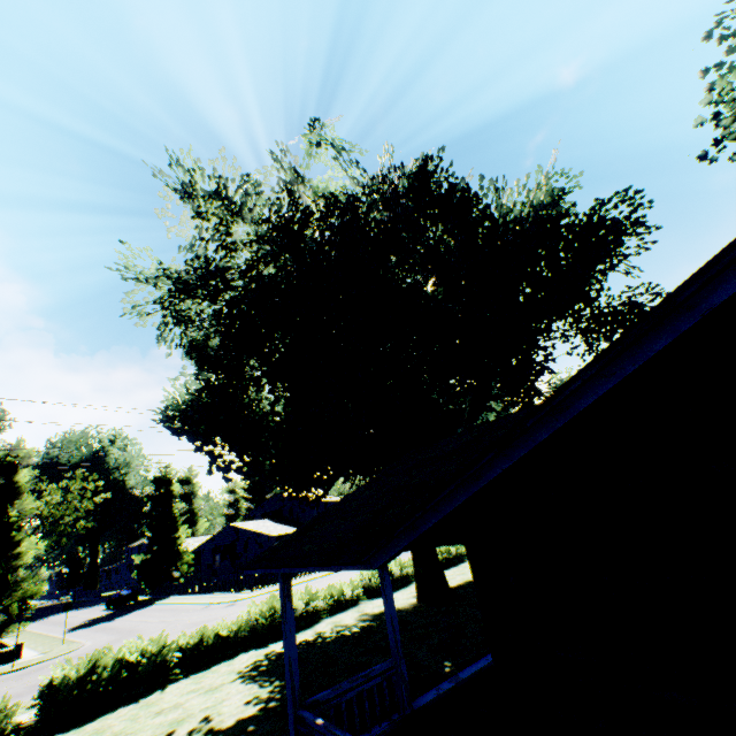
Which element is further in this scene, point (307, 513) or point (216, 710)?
point (307, 513)

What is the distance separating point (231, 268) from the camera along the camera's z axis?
17.2 m

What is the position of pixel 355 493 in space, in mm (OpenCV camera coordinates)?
(-304, 3165, 9250)

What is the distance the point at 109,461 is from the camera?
237 ft

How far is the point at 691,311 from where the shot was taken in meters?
2.30

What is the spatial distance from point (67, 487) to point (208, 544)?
38213mm

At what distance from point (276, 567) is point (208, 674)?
11.0m

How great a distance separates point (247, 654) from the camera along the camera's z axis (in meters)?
14.6

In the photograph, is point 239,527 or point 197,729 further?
point 239,527

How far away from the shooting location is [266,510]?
56.2m

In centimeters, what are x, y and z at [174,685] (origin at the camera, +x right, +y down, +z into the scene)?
(-668, 1096, 1268)

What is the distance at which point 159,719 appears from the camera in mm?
10242

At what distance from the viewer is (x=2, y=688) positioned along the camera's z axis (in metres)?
16.5

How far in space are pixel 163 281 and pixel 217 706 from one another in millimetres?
15048

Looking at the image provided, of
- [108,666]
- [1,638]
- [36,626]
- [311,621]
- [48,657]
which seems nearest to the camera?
[108,666]

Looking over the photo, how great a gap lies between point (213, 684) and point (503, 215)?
21.9m

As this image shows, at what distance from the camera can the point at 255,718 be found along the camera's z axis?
925 cm

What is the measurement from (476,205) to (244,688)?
2069 cm

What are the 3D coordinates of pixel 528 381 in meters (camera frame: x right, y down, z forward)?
(10.40, 0.86, 23.86)

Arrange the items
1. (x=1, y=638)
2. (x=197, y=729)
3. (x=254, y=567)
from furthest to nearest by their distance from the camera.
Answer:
(x=1, y=638) → (x=197, y=729) → (x=254, y=567)

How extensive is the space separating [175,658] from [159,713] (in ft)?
10.7

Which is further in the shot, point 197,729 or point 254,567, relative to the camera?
point 197,729

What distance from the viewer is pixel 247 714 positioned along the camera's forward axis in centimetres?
952
